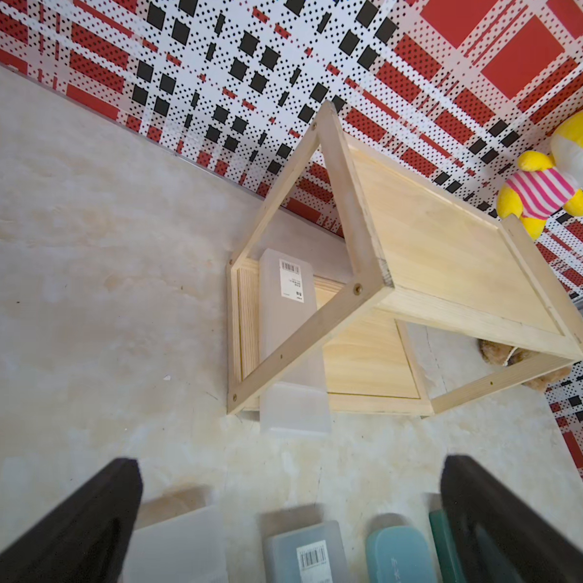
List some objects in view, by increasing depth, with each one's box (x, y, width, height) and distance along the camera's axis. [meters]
- translucent plastic box: [122, 505, 106, 78], 0.262 m
- translucent plastic box: [264, 521, 87, 62], 0.288 m
- translucent plastic box: [259, 249, 72, 187], 0.328 m
- light blue plastic box: [366, 526, 71, 57], 0.336 m

